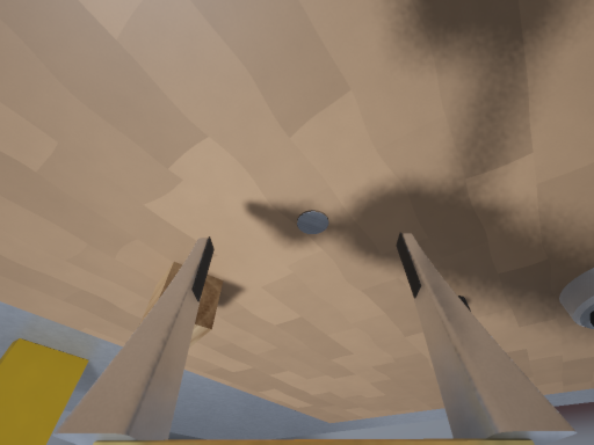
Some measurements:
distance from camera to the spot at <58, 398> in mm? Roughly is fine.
2046
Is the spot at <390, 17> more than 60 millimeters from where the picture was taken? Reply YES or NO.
YES.
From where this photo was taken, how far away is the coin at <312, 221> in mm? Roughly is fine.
181
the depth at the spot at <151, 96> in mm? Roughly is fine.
129
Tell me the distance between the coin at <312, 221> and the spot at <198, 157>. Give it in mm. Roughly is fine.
77
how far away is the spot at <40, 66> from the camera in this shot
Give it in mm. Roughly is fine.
121
